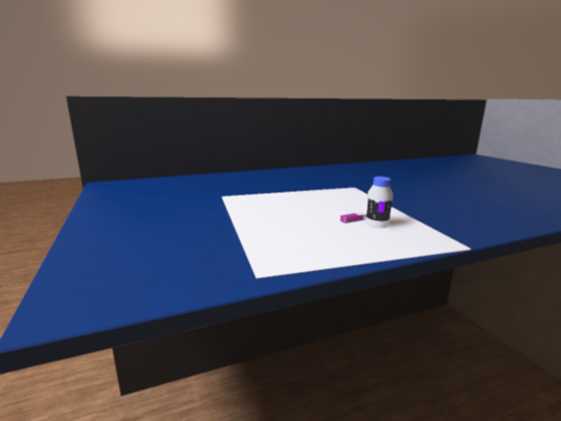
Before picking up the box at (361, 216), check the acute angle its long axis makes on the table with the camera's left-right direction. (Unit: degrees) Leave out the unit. 25
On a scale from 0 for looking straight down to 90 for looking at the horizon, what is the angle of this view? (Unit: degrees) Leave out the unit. 71
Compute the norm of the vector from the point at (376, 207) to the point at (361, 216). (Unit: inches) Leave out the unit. 2
